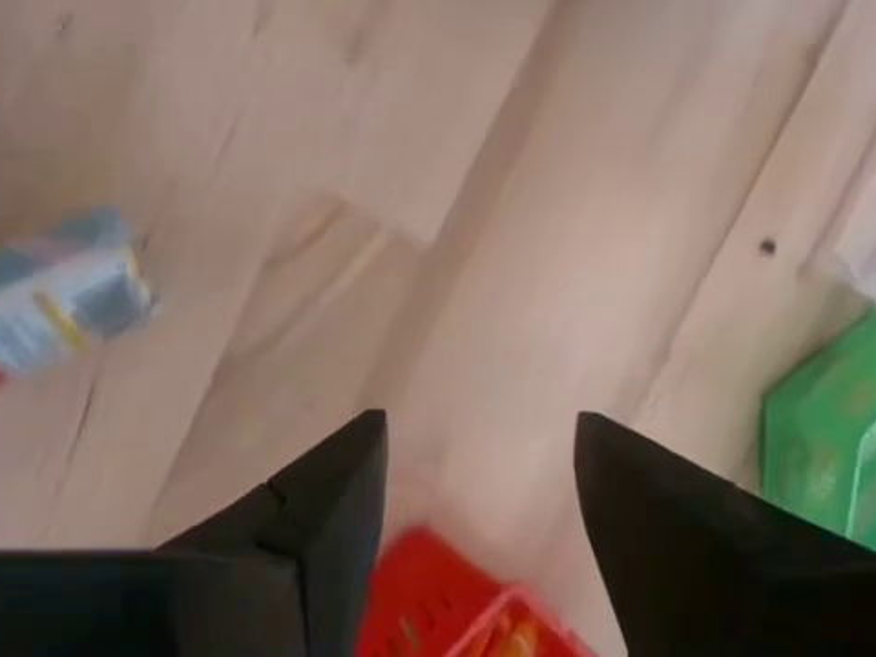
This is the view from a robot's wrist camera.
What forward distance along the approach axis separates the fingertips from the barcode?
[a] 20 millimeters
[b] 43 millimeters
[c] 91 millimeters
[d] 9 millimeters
a
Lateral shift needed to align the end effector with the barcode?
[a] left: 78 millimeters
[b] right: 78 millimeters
a
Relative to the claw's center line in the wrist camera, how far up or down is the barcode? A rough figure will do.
Up: 18 millimeters.
